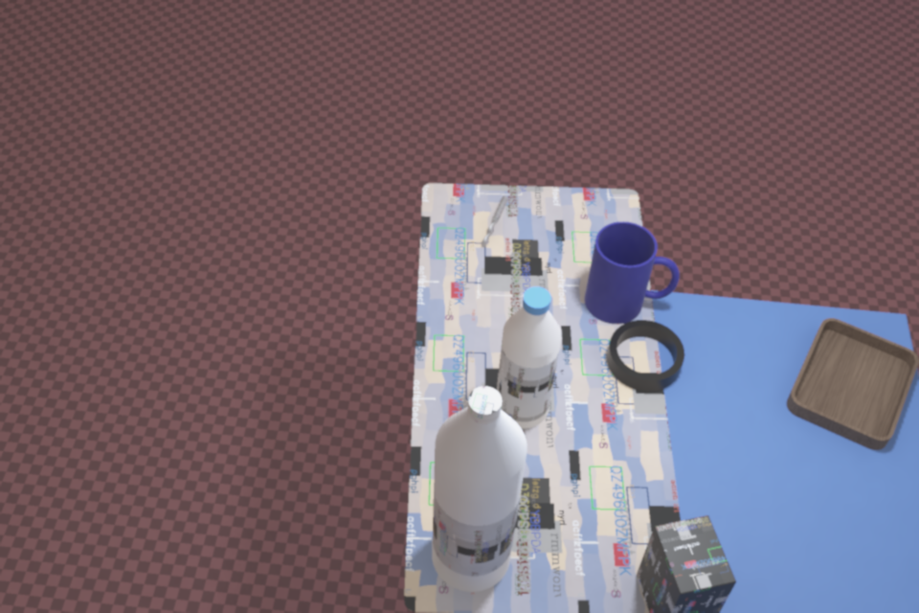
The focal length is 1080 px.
The mug near (620, 283) has a depth from the camera of 4 ft.
In the comparison between the tray near (853, 383) and the bottle near (477, 492), the closer to the camera is the bottle.
Out of the spot at pixel (894, 327) and the spot at pixel (57, 302), closest to the camera is the spot at pixel (894, 327).
The tray near (853, 383) lies at a distance from the mug near (620, 283) of about 1 ft.
The distance from the camera to the spot at pixel (878, 423) is 4 ft.
Between the spot at pixel (633, 328) and the spot at pixel (18, 34), the nearer to the camera turns out to be the spot at pixel (633, 328).
